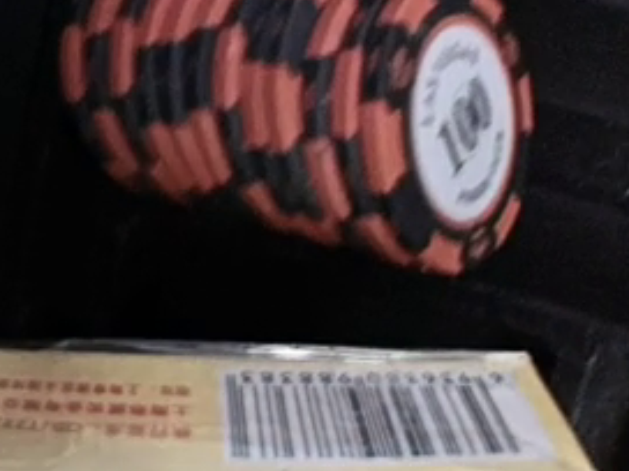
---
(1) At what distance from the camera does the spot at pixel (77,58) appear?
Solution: 9.9 cm
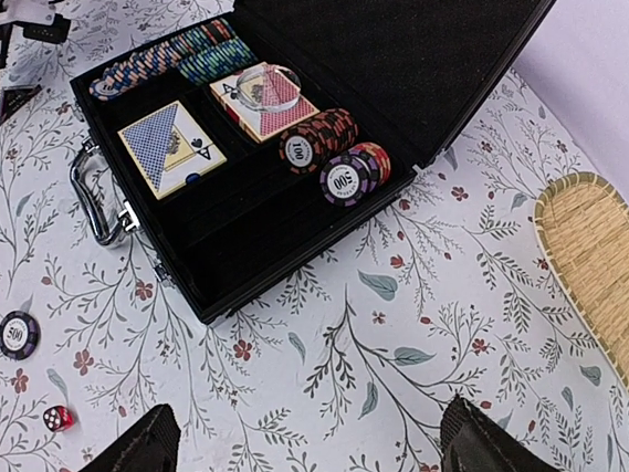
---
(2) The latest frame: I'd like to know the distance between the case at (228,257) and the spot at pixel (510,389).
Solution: 24.3 cm
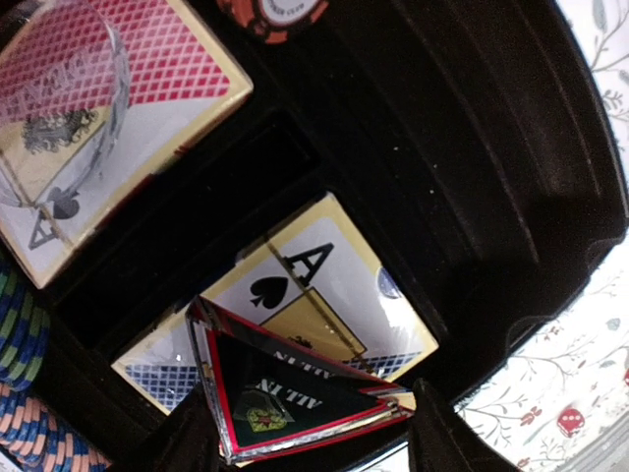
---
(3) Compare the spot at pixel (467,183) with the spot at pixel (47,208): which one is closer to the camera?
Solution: the spot at pixel (47,208)
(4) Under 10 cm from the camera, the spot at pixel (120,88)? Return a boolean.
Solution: true
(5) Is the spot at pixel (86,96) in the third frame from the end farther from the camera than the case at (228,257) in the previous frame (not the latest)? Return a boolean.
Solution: false
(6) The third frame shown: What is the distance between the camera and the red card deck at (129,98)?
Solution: 7.3 cm
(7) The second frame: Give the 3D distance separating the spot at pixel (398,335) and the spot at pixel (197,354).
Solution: 14.7 cm
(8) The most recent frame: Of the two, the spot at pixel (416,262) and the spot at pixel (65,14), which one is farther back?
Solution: the spot at pixel (416,262)
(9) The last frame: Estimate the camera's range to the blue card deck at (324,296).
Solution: 9.3 cm
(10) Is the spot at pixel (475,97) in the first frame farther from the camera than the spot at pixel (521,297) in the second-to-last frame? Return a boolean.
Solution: false
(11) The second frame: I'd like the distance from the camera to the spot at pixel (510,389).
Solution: 25.8 cm
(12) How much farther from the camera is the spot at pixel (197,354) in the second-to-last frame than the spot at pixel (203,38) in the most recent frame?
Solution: 17.5 cm
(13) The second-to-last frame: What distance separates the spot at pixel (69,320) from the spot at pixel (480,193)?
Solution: 37.9 cm
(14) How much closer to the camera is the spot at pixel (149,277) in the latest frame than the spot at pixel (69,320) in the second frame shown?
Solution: 15.3 cm
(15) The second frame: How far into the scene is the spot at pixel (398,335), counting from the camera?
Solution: 27.1 cm
